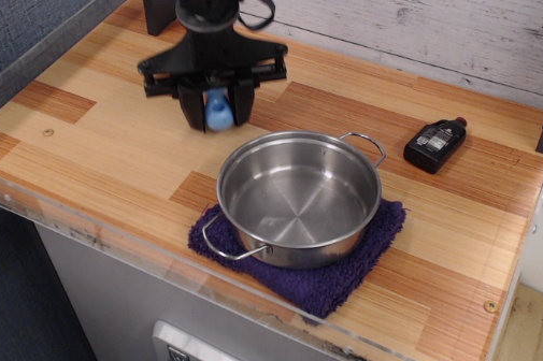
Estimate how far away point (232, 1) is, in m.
0.414
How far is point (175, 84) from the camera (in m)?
0.461
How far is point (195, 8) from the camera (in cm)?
40.4
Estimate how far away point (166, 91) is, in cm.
46.5
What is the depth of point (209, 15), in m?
0.404
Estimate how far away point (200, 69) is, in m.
0.444
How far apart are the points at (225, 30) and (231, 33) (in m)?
0.006
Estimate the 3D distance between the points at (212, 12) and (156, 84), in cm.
8.4
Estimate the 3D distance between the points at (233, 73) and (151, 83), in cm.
5.9
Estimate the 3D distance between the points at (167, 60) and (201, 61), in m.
0.027
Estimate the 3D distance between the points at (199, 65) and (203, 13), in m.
0.045
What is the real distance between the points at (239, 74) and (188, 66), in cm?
3.9
